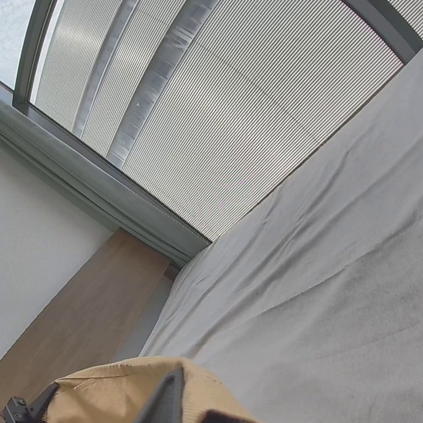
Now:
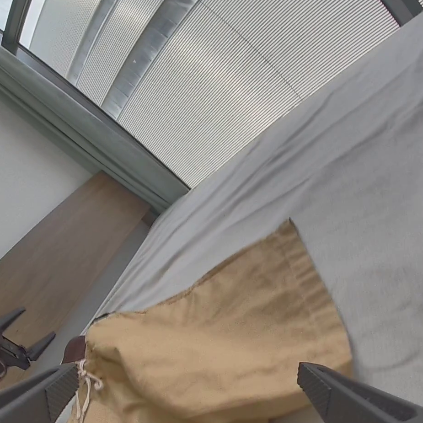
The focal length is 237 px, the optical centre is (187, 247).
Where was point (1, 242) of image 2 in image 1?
[27, 307]
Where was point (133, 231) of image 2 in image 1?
[157, 286]
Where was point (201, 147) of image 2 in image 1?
[217, 199]
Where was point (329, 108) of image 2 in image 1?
[349, 171]
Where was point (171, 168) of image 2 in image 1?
[188, 221]
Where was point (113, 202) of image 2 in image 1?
[134, 259]
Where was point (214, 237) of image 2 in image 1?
[249, 318]
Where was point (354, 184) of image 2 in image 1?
[389, 290]
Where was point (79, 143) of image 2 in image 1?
[96, 203]
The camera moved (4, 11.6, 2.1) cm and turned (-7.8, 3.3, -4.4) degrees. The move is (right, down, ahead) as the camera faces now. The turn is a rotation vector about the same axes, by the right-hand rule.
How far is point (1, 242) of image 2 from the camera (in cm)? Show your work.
In image 1: (27, 307)
Lens distortion: too large to triangulate
Depth by eye ≈ 94.0 cm
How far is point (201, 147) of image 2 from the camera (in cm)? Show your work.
In image 1: (217, 199)
Lens distortion: too large to triangulate
Depth by eye ≈ 121.4 cm
